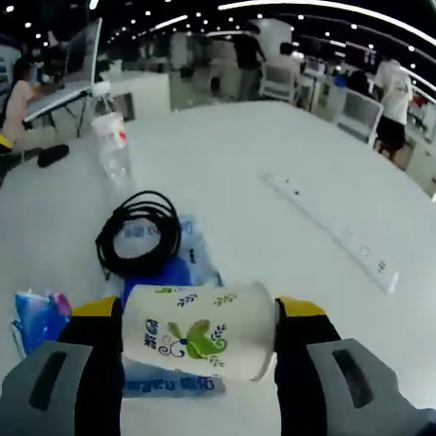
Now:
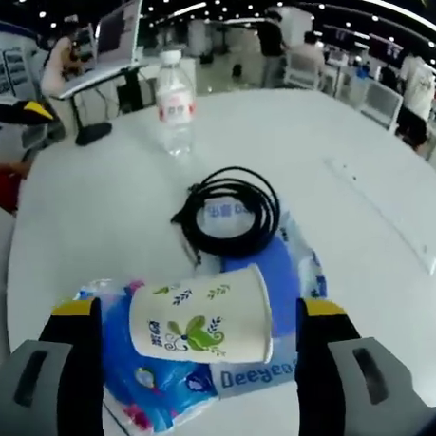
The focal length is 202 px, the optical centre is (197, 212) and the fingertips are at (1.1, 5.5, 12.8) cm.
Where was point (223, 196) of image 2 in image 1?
[140, 218]
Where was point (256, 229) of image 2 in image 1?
[160, 251]
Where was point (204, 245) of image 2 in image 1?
[112, 265]
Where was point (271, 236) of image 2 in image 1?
[173, 258]
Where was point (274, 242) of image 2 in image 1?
[176, 264]
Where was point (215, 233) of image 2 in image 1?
[124, 253]
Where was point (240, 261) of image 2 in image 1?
[144, 281]
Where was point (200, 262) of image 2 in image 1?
[108, 280]
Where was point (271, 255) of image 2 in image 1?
[172, 276]
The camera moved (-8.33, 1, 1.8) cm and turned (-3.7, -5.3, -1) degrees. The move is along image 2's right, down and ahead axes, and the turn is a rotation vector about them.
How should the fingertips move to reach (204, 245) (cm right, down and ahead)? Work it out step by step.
Match in image 1: (112, 265)
Lens distortion: too large to triangulate
Estimated depth ≈ 19.8 cm
Right of the camera = (x − centre x) × depth / focal length = (204 − 197) × 19.8 / 202 = 0.7 cm
Down from the camera = (y − centre y) × depth / focal length = (245 − 212) × 19.8 / 202 = 3.2 cm
From the fingertips = (right, down, depth) − fingertips = (0.7, 3.2, 19.8) − (1.1, 5.5, 12.8) = (-0.4, -2.3, 7.0) cm
Would closing now pinch that exact spot? no
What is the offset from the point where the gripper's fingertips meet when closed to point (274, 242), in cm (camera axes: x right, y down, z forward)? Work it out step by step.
Match in image 1: (176, 264)
Lens distortion: small
Without the rotation = (176, 264) rotated by (3.7, 5.3, 1) degrees = (194, 250)
Disparity in x = 194 − 274 = -80 px
Pixels from centre = 194 − 197 = -3 px
Depth = (focal length × move right − pixels from centre × move ahead) / disparity = (202 × (-8.33) − (-3) × 1.8) / (-80) = (-1682.66 − (-5.4)) / (-80) = -1677.26 / (-80) = 21.0 cm
Right of the camera ≈ 8.4 cm
Down from the camera ≈ 3.3 cm
From the fingertips = (right, down, depth) − fingertips = (8.4, 3.3, 21.0) − (1.1, 5.5, 12.8) = (7.3, -2.2, 8.2) cm
Would closing now pinch that exact spot? no
